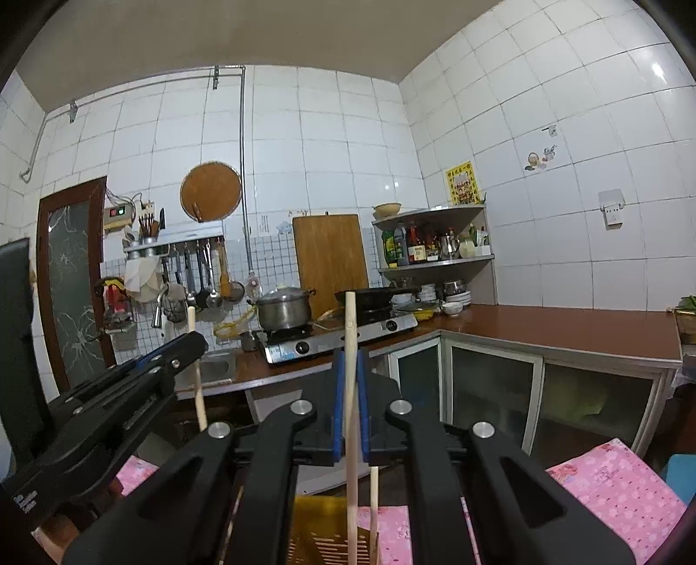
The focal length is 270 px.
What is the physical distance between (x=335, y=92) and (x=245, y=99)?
0.690 m

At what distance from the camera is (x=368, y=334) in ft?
3.764

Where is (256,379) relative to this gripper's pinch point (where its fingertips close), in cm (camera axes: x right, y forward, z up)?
(-33.3, 75.5, -30.1)

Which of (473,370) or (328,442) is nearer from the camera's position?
(328,442)

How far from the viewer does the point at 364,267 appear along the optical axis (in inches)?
66.63

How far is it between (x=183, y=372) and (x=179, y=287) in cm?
39.5

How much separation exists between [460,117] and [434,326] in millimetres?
1414

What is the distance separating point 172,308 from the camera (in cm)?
119.6

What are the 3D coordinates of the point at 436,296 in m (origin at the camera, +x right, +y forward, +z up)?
(0.595, 1.758, -0.076)

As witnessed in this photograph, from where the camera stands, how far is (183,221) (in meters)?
1.256

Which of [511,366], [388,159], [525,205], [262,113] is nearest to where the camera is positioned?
[511,366]

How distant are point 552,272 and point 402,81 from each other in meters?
2.002

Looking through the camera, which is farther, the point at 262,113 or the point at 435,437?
the point at 262,113

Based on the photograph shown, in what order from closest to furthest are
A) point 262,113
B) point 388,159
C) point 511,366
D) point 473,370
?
point 511,366
point 473,370
point 262,113
point 388,159

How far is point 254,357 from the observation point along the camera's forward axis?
1167mm

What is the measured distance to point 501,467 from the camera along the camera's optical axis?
0.048 meters

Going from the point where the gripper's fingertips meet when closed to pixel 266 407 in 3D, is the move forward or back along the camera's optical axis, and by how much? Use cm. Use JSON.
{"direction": "forward", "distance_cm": 80.1}

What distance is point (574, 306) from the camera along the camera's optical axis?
102.6cm

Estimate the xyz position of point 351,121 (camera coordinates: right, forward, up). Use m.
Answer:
(0.020, 1.709, 1.211)

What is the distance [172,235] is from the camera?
1183mm

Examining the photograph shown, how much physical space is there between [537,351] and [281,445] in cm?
98.8

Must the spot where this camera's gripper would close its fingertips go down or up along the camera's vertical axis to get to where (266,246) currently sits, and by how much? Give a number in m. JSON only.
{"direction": "up", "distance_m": 0.260}

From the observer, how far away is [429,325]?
1327 mm

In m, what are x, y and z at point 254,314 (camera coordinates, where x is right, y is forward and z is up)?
(-0.524, 1.416, -0.158)

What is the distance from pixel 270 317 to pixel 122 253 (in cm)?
98.4

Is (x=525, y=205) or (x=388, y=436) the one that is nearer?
(x=388, y=436)

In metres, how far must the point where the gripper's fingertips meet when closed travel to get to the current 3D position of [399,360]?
1.075
